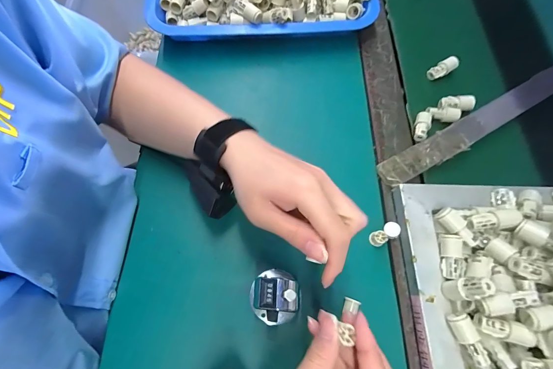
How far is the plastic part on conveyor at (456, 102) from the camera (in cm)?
40.3
